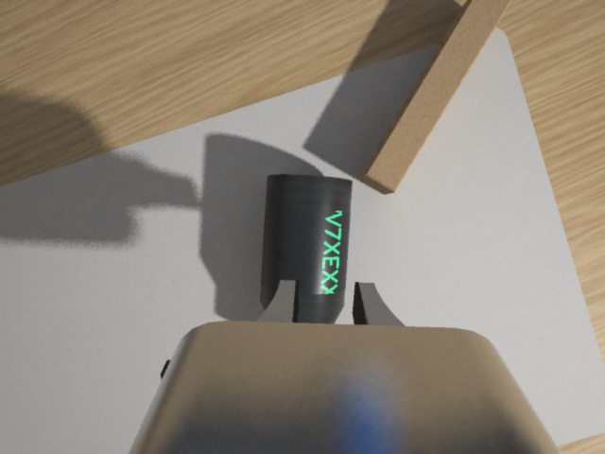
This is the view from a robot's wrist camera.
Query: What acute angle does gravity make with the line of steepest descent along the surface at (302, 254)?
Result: Roughly 87 deg
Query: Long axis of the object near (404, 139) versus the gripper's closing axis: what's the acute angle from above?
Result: Roughly 61 deg
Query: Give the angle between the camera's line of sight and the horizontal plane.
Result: Roughly 87 deg
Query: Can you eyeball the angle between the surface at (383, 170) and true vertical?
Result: Roughly 90 deg
